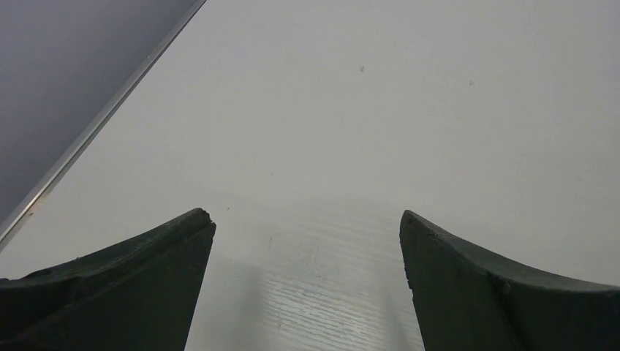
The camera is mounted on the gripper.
Operator: Give me the range from the camera to the point at x=463, y=47. Measure in cm. A rough figure will do.
Robot: 29 centimetres
Operator: What's the distance to the point at x=589, y=171 from the camera position, in cm? A rough figure will do.
Robot: 21 centimetres
Operator: Let me know the depth of the point at x=531, y=206. Measure in cm. A rough figure will do.
Robot: 20 centimetres
Operator: Looking at this photo, what's the depth of the point at x=278, y=332, in cm? A rough figure will do.
Robot: 18 centimetres
Operator: is the point at x=422, y=14 further away than 14 centimetres from cam
Robot: Yes
Operator: What's the length of the vector from the point at x=323, y=249 to the point at x=531, y=206, in cm? A rough figure will do.
Robot: 14 centimetres
Operator: Give the depth of the point at x=323, y=249 relative to the camera. Measure in cm. A rough figure will do.
Robot: 20 centimetres
